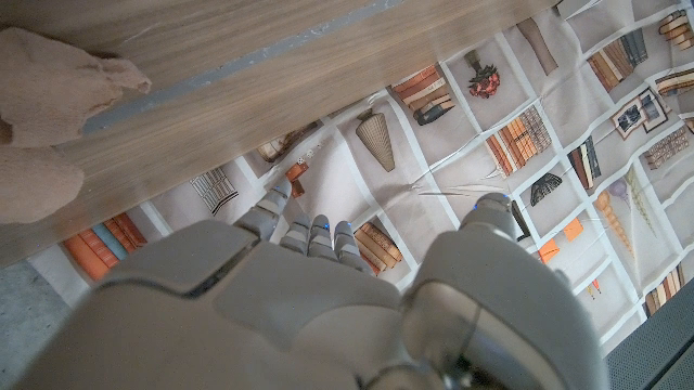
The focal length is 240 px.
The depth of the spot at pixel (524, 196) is 610 millimetres.
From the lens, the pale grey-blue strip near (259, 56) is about 238 millimetres away.
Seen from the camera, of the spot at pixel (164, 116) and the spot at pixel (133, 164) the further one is the spot at pixel (133, 164).
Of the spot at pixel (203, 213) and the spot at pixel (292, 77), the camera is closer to the spot at pixel (292, 77).
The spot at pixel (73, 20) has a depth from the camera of 134 millimetres.
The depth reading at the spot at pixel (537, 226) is 615 millimetres.
